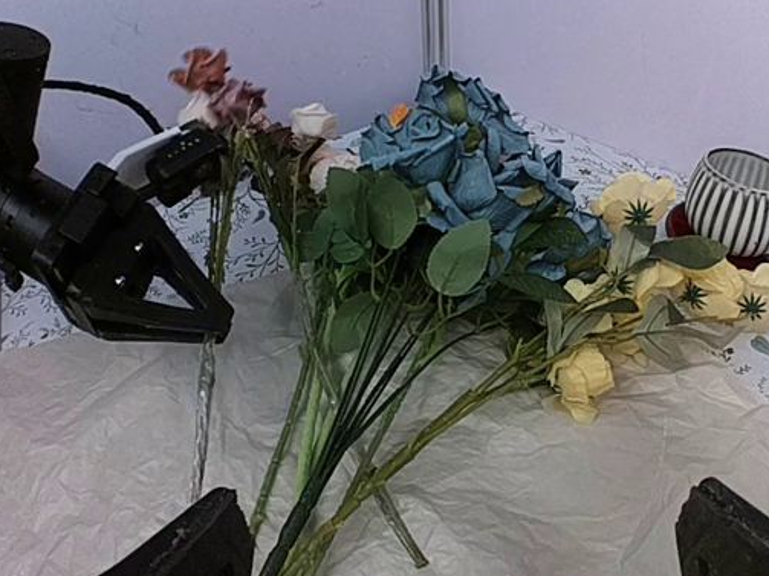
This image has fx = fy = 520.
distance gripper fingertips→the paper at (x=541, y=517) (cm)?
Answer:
18.2 centimeters.
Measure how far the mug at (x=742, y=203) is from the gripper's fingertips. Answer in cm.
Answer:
38.3 centimeters.
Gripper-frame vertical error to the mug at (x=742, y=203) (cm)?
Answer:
Down: 3.8 centimeters.
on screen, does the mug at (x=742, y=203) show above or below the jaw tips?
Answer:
Above.
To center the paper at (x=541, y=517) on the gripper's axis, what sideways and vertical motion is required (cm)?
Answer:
Right: 4.3 centimeters and down: 14.3 centimeters.
